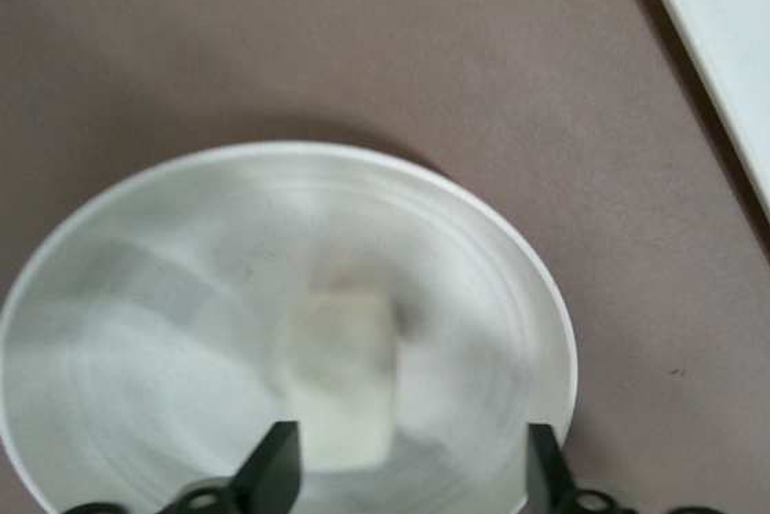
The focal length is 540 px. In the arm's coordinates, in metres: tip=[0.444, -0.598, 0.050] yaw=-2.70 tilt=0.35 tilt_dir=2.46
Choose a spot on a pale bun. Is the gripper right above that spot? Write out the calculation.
Pale bun: pixel (342, 375)
Spot straight below the gripper: (401, 400)
Offset right in the image ≈ -0.020 m
Offset up in the image ≈ 0.015 m
Image right, in the arm's axes = (cos(yaw), sin(yaw)) = (cos(-2.70), sin(-2.70)) = (-0.904, -0.427)
Image up, in the arm's axes = (-sin(yaw), cos(yaw)) = (0.427, -0.904)
Move = offset right × image right + offset up × image up = -0.020 × (-0.904, -0.427) + 0.015 × (0.427, -0.904) = (0.024, -0.005) m
Target = tip + move = (0.444, -0.598) + (0.024, -0.005) = (0.468, -0.603) m
Length of the move = √(0.024² + (-0.005)²) = 0.025 m
Lined up (within 0.02 m)? 0.025 ≥ 0.02, so no
